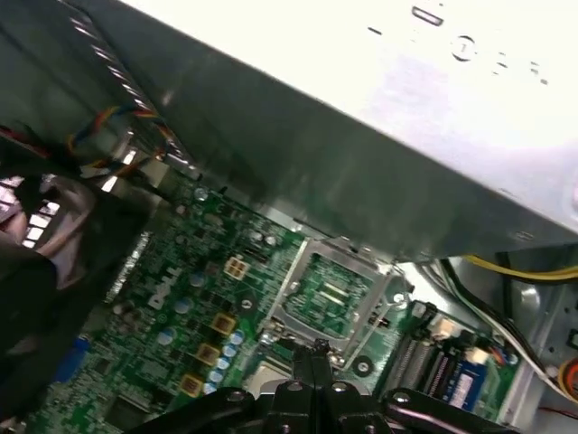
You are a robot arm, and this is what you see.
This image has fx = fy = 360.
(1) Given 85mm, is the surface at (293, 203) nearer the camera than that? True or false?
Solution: false
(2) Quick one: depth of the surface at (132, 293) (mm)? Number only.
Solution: 205
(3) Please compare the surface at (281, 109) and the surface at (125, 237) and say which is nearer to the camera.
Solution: surface at (281, 109)
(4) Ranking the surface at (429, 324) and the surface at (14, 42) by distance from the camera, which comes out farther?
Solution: surface at (429, 324)
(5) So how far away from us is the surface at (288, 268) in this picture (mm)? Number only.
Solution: 210
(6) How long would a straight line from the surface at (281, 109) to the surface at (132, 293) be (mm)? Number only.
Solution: 161
